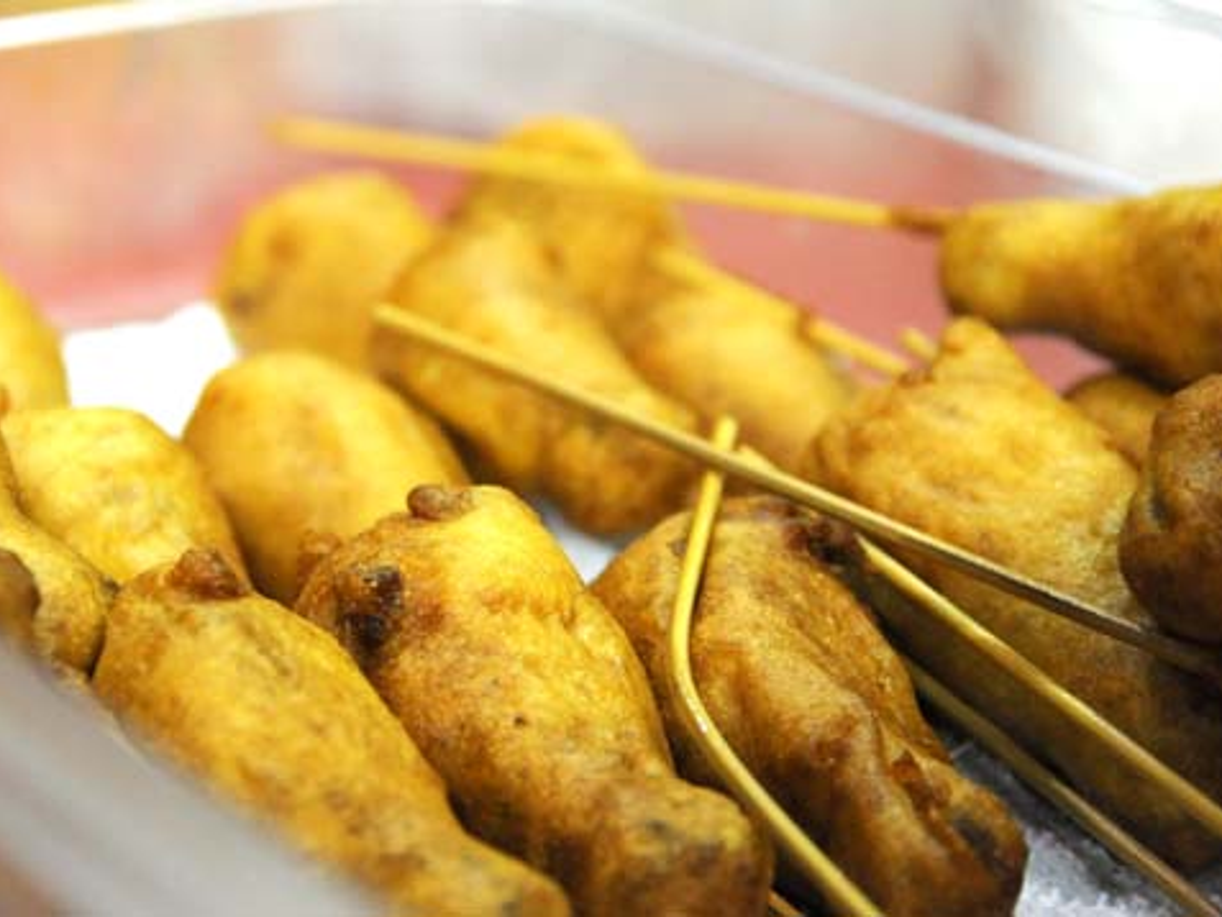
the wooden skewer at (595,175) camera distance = 553 mm
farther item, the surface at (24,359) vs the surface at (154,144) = the surface at (154,144)
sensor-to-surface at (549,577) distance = 411 mm
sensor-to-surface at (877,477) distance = 445 mm
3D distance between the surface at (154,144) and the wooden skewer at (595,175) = 112 mm
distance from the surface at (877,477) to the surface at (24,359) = 149 mm
